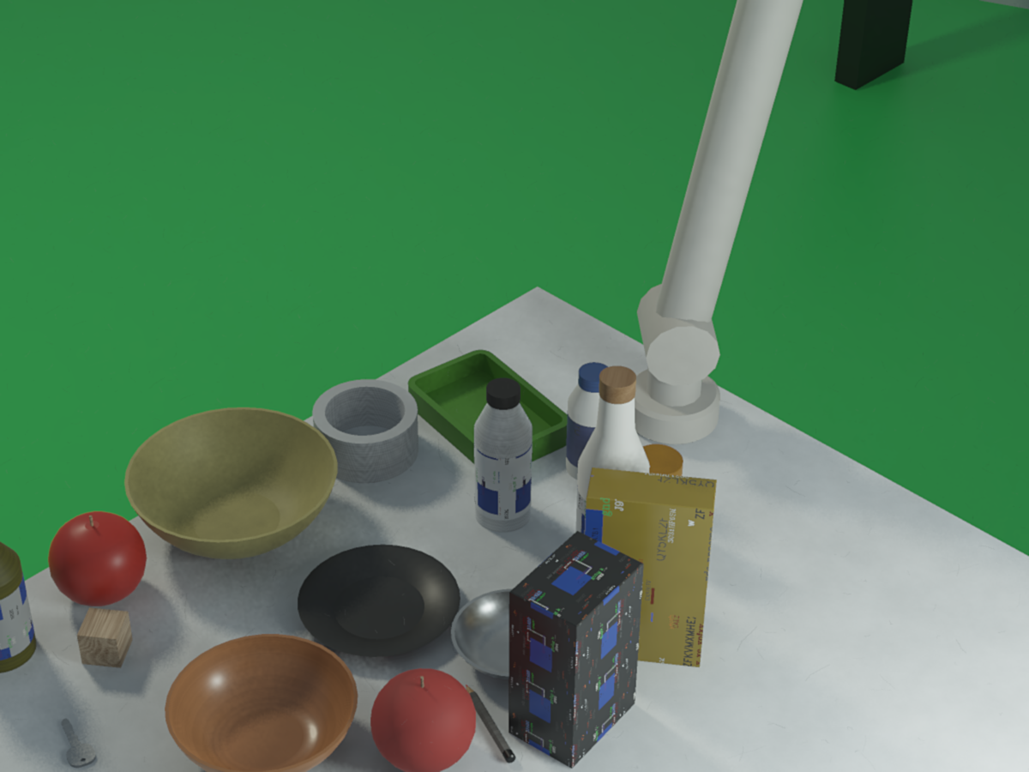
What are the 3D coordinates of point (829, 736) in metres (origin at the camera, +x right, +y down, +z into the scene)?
(0.255, 0.284, 1.562)

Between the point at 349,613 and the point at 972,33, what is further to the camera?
the point at 972,33

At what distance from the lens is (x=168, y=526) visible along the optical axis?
1.741 m

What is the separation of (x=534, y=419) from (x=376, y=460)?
0.177 m

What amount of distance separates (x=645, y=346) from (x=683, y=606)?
316 mm

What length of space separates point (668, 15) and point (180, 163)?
1.241 m

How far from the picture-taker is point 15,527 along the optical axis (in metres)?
3.024

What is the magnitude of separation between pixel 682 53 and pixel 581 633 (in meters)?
3.034

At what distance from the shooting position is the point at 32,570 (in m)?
2.945

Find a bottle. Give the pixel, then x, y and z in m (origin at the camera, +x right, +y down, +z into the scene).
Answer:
(502,460), at (-0.010, 0.066, 1.707)

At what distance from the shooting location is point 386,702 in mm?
1497

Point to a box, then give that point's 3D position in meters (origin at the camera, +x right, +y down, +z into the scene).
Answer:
(574, 648), at (0.045, 0.197, 1.452)

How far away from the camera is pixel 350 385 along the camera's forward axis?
6.086ft

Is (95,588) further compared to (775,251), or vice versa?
(775,251)

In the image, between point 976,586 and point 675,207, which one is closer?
point 976,586

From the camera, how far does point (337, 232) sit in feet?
12.189

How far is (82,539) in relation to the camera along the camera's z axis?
1635 mm

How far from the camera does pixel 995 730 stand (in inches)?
61.73

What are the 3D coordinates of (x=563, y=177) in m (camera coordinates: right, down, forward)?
(0.099, -0.419, 3.884)
